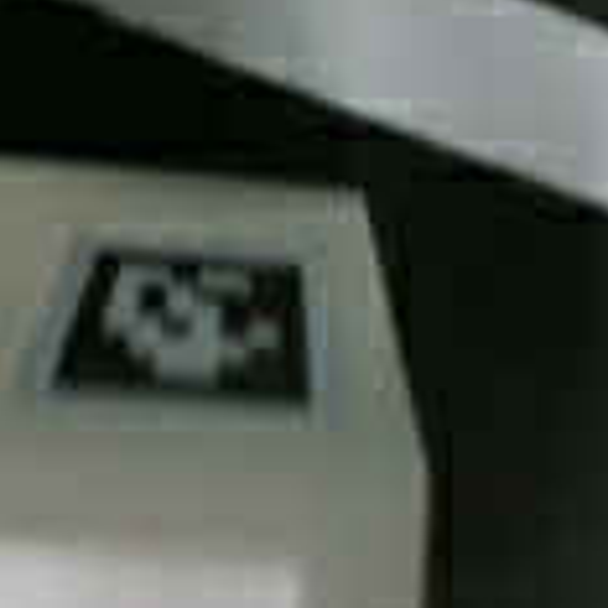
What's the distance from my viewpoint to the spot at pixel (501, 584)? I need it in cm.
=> around 10.7 centimeters
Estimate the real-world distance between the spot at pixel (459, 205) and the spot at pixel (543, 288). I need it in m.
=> around 0.012 meters
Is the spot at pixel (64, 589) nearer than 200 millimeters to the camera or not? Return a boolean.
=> true
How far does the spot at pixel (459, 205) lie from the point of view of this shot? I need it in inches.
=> around 3.8 inches
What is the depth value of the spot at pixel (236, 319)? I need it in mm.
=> around 70 millimeters
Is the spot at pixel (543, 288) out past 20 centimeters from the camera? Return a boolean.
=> false
